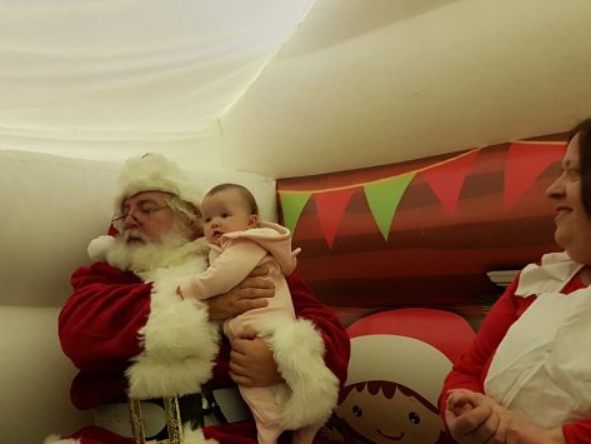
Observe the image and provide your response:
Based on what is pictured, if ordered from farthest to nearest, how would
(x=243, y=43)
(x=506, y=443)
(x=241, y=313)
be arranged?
1. (x=243, y=43)
2. (x=241, y=313)
3. (x=506, y=443)

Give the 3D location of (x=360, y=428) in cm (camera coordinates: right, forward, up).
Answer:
(14, 159, -45)

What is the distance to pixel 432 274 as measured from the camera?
5.18 feet

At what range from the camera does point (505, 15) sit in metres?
1.52

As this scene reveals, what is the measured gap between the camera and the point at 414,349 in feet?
5.01

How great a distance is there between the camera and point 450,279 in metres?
1.56

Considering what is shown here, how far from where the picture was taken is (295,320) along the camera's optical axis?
1.51 meters

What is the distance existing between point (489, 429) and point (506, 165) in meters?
0.68

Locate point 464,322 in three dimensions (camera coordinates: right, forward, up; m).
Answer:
(0.35, 1.53, -0.21)

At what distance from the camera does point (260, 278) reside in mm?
1527

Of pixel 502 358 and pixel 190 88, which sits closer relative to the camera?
pixel 502 358

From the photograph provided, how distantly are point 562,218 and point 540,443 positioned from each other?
36 centimetres

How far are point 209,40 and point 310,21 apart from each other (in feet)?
0.85

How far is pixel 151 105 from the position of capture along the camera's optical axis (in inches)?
80.2

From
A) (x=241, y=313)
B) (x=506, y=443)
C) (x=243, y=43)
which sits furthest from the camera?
(x=243, y=43)

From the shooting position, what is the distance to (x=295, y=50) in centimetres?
192

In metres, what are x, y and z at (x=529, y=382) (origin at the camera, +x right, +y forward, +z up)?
(0.33, 1.02, -0.22)

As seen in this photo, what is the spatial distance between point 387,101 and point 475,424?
90 centimetres

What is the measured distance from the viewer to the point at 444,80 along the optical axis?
1.61m

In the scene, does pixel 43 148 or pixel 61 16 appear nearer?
pixel 61 16

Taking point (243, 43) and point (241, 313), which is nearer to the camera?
point (241, 313)

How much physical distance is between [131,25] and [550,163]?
0.95m

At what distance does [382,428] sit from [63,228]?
0.87 metres
